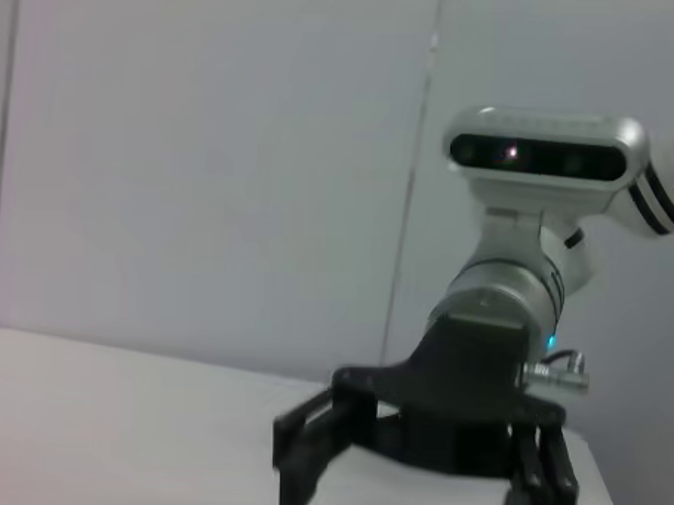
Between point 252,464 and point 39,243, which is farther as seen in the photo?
point 39,243

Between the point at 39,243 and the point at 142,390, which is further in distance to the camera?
the point at 39,243

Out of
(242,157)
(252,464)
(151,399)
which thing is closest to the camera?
(252,464)

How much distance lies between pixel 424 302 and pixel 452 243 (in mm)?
63

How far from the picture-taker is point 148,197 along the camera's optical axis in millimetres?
866

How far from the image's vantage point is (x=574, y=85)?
818 millimetres

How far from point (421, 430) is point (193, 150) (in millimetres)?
545

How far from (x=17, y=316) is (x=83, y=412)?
9.26 inches

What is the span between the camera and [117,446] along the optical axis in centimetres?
64.3

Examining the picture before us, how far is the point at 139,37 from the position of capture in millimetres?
845

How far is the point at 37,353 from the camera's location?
835mm

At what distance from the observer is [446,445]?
0.36m

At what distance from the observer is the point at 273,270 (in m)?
0.87

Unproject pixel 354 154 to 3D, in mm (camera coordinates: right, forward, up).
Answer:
(17, 845, 92)

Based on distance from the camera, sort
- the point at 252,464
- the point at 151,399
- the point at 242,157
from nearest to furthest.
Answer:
the point at 252,464, the point at 151,399, the point at 242,157

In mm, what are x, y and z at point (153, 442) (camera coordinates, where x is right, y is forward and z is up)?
(-134, 658, -138)

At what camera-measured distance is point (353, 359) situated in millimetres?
874

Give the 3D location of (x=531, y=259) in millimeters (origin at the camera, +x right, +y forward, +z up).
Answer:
(106, 491, -4)

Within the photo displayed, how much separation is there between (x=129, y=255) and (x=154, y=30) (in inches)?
8.45

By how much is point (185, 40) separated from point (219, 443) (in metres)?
0.38

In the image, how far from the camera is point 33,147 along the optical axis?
86.8 centimetres

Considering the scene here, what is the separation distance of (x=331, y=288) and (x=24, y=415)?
30.7 cm
